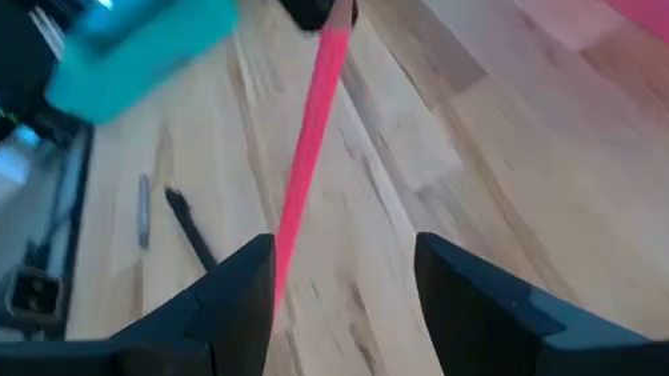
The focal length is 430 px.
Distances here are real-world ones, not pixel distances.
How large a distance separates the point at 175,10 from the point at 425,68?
29.9 cm

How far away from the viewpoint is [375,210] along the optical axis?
27.7cm

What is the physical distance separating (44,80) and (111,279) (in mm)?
511

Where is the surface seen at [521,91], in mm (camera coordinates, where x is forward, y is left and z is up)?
(268, -113, 59)

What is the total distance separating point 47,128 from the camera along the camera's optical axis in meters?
2.93

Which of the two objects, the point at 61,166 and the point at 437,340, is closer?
the point at 437,340

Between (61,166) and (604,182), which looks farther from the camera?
(61,166)

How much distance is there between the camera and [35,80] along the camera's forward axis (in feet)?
2.26

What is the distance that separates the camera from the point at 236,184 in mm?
352

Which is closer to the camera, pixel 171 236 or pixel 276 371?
pixel 276 371

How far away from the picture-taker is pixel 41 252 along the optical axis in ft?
1.32

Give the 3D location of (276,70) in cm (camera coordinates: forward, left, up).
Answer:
(40.5, 5.5, 11.2)

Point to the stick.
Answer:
(308, 148)

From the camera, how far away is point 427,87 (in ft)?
1.00

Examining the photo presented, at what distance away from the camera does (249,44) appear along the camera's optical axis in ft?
1.48

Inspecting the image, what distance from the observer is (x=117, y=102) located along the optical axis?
1.710 ft

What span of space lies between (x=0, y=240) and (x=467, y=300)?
10.824 feet

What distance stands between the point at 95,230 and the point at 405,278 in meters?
0.34
